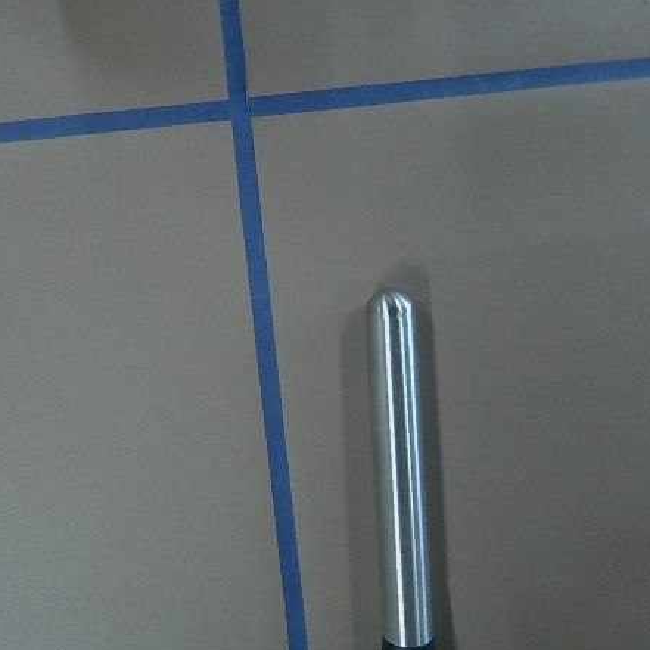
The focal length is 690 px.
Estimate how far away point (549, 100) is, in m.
0.340
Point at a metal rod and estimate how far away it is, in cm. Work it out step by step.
Location: (391, 311)
Endpoints: (376, 472), (423, 469)
Apparent span = sqrt((423 - 376)**2 + (472 - 469)**2) = 47 px
Physical span ~ 2.3 cm
Depth = focal length * physical span / apparent span = 690 * 2.3 / 47 = 33.8 cm
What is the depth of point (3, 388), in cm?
34.4
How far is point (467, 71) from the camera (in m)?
0.338
